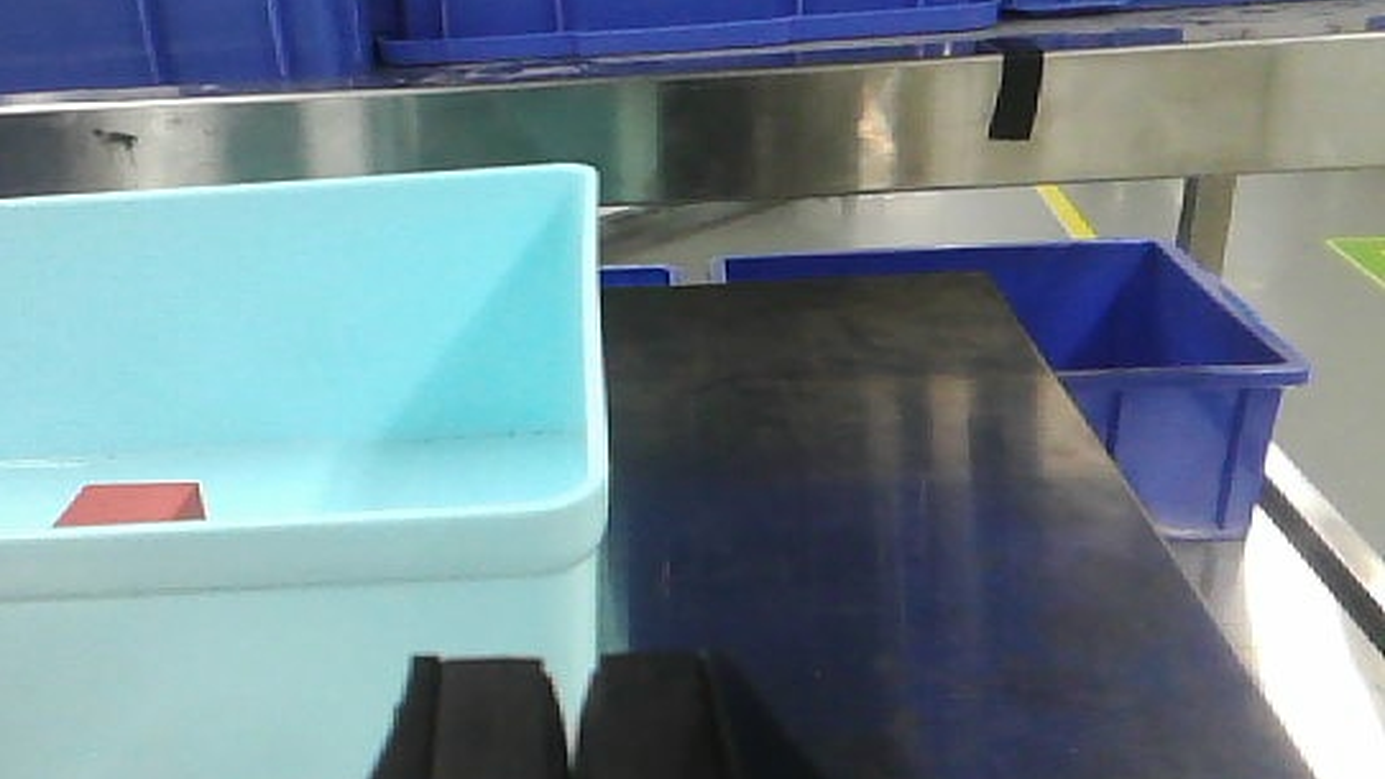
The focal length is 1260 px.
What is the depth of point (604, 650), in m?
0.36
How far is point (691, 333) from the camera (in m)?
0.57
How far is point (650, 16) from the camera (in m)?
0.75
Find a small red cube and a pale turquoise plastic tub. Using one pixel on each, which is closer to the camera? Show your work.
Small red cube: pixel (131, 504), depth ≈ 36.0 cm
Pale turquoise plastic tub: pixel (185, 693), depth ≈ 24.2 cm
Compare the depths: 24.2 < 36.0
Answer: pale turquoise plastic tub
